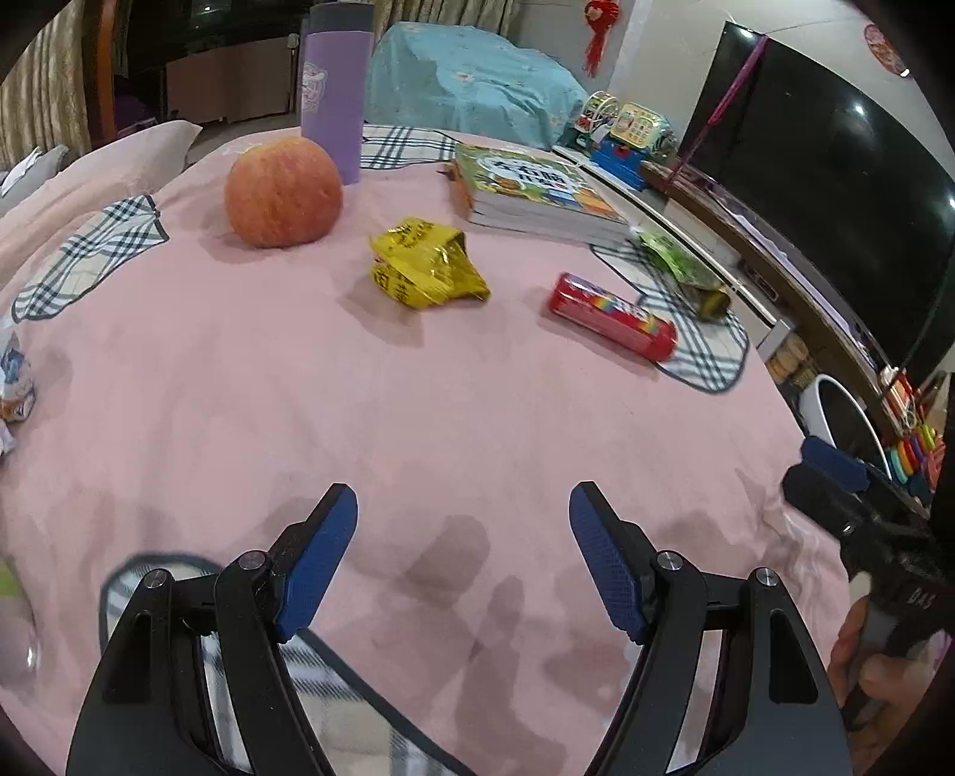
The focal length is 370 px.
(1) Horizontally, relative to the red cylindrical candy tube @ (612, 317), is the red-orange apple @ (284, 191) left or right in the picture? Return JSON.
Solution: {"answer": "left"}
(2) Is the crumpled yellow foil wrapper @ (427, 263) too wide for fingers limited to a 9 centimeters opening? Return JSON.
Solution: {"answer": false}
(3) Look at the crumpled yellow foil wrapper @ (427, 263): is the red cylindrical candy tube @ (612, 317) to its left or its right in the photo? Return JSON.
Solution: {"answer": "right"}
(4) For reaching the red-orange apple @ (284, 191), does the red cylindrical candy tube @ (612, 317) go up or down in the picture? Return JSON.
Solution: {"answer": "up"}
